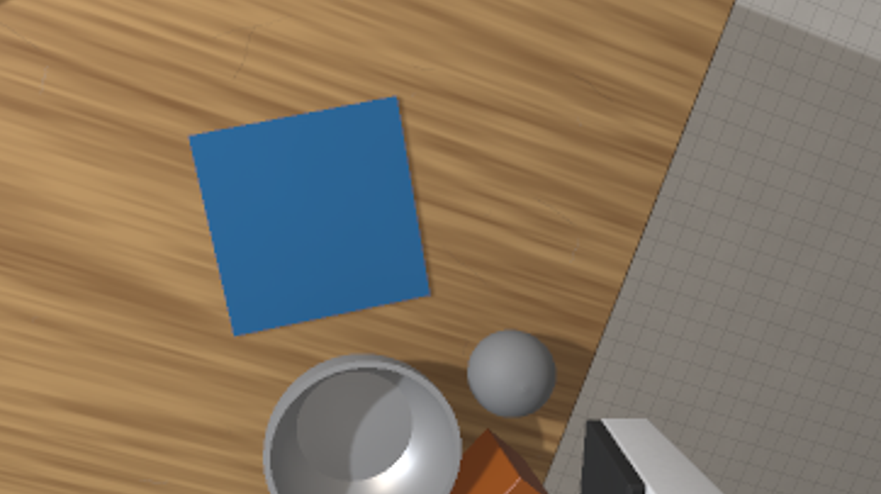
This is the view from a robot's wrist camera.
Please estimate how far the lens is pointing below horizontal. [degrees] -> About 73 degrees
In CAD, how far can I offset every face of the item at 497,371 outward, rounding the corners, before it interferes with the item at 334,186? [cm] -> About 3.1 cm
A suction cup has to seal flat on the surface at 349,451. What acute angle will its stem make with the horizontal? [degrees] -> About 90 degrees
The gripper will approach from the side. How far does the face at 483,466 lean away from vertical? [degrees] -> About 0 degrees
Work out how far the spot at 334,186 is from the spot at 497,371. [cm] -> About 10.8 cm
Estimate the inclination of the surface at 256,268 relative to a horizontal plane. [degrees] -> About 0 degrees
